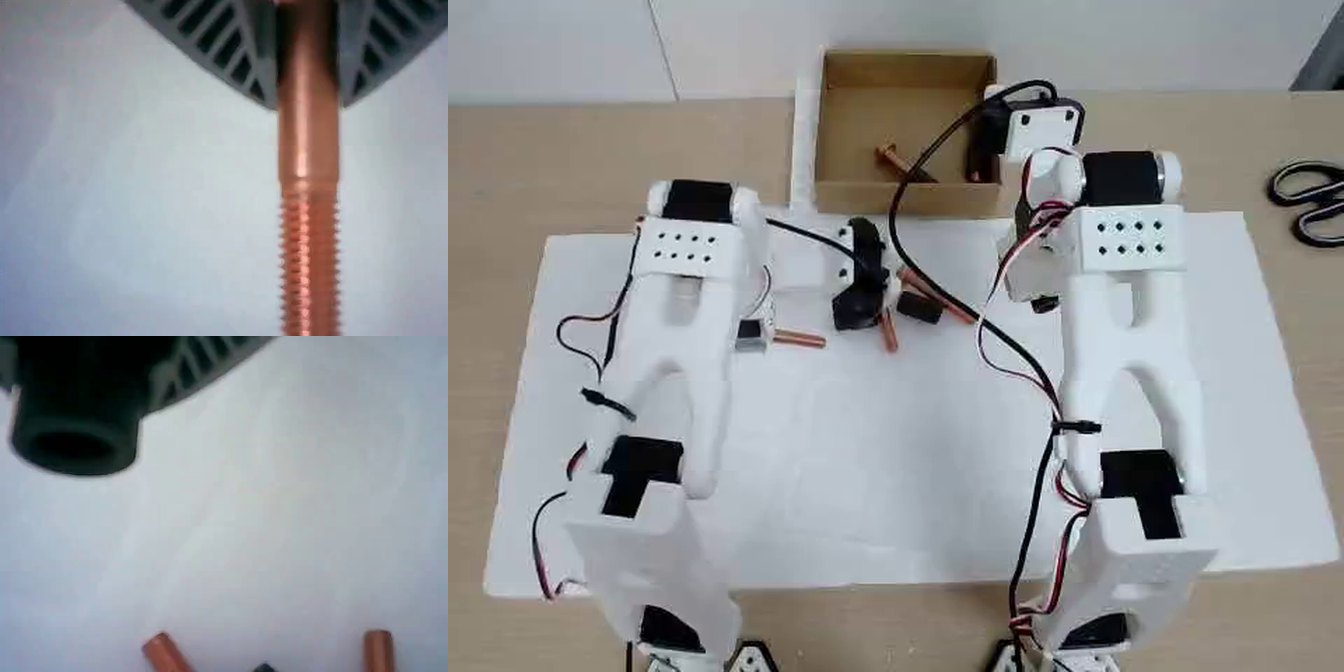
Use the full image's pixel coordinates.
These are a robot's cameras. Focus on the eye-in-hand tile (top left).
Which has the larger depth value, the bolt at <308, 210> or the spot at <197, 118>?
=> My answer is the spot at <197, 118>.
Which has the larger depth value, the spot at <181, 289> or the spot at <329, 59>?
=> My answer is the spot at <181, 289>.
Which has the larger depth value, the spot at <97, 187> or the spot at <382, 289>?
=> My answer is the spot at <382, 289>.
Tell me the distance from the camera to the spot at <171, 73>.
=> Its depth is about 6.1 inches.
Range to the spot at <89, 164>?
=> It's 6.7 inches away.
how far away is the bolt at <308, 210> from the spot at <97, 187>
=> roughly 5.1 inches
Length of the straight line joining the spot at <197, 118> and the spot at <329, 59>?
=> Close to 3.6 inches.
